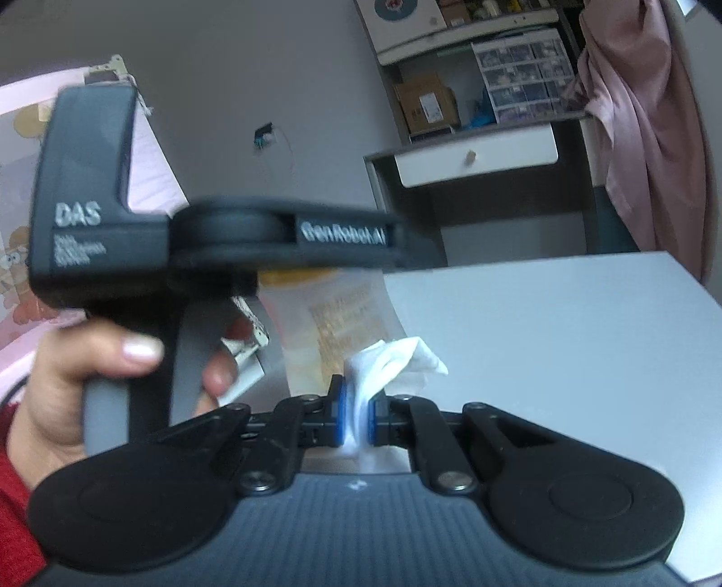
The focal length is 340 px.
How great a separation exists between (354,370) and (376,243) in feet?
0.156

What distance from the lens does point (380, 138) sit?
1.706 metres

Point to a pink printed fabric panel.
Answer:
(18, 181)

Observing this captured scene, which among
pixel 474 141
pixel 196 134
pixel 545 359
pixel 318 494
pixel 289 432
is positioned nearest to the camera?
pixel 318 494

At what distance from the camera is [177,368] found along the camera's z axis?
0.123 m

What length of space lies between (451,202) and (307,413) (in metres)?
1.754

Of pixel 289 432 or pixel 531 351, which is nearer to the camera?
pixel 289 432

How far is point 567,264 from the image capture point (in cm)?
36.6

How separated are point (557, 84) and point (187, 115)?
2.562 metres

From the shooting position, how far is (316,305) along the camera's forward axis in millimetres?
162

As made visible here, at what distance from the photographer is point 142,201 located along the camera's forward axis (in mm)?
608

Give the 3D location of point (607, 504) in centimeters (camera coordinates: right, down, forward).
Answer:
(4.4, 3.5, 3.9)

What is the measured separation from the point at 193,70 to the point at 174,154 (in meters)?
0.775

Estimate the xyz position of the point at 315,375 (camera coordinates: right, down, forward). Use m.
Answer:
(-0.022, 0.035, 0.164)

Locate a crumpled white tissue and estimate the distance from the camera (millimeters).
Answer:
(392, 361), 130 millimeters

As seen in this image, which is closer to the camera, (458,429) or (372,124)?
(458,429)

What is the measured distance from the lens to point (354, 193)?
6.352ft

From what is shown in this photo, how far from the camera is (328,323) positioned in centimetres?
16.5

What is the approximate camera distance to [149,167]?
62.7 centimetres
